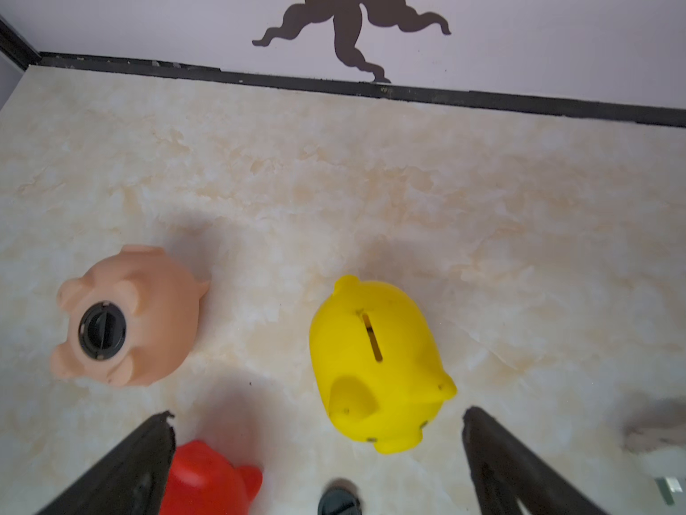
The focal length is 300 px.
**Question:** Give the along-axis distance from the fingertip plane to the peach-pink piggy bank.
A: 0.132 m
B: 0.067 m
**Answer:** A: 0.132 m

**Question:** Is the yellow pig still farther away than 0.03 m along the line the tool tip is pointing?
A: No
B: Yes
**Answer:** B: Yes

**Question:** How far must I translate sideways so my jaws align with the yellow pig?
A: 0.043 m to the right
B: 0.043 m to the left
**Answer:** A: 0.043 m to the right

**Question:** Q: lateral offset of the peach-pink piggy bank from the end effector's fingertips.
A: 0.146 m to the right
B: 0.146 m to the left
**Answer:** B: 0.146 m to the left

